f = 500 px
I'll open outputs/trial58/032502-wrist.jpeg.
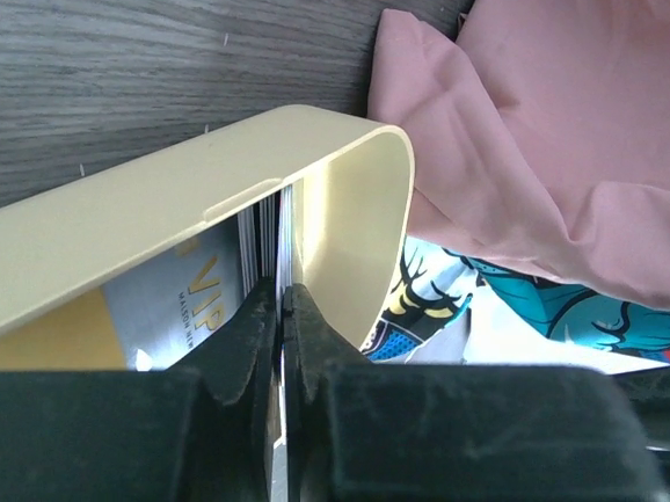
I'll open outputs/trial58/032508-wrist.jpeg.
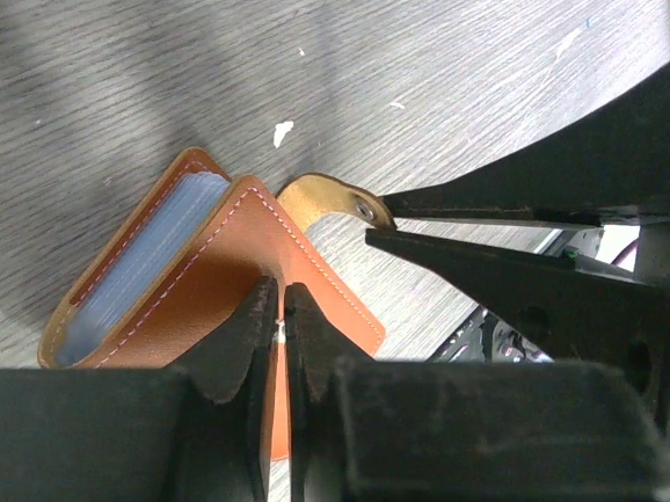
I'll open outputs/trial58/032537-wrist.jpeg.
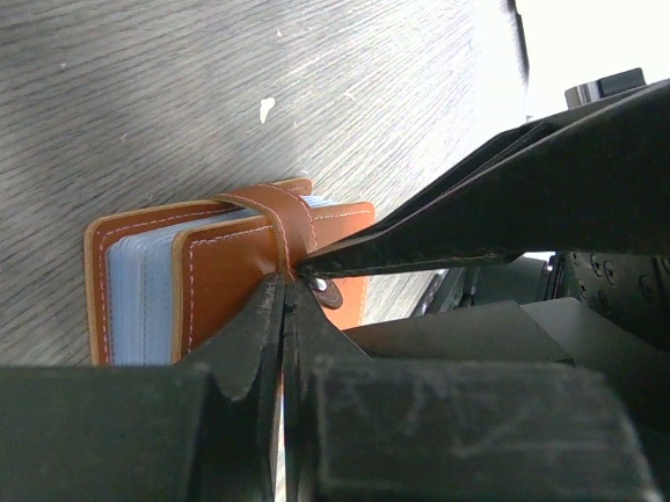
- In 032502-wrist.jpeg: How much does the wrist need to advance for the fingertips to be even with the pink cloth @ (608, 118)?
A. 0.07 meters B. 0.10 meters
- B
